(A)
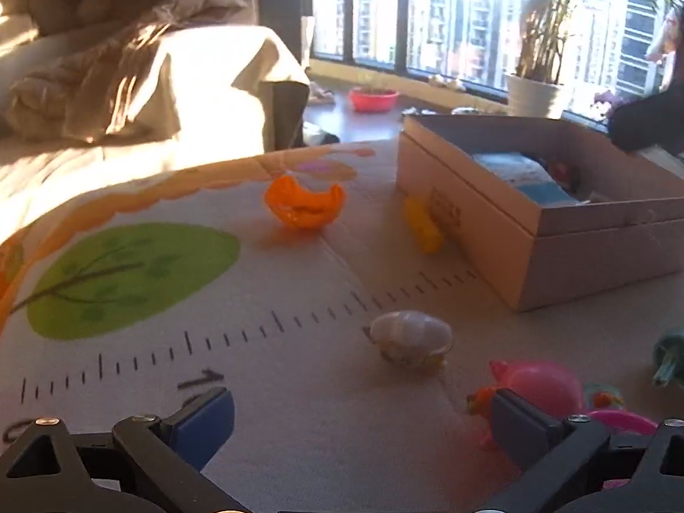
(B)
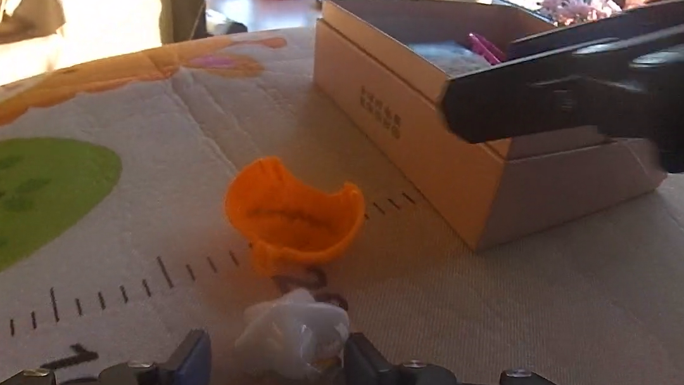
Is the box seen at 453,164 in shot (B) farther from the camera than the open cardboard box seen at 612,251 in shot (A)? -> No.
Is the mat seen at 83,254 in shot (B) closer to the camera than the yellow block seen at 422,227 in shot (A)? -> Yes.
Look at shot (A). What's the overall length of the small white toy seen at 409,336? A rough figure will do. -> Approx. 4 centimeters.
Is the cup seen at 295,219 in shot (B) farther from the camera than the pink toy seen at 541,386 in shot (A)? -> Yes.
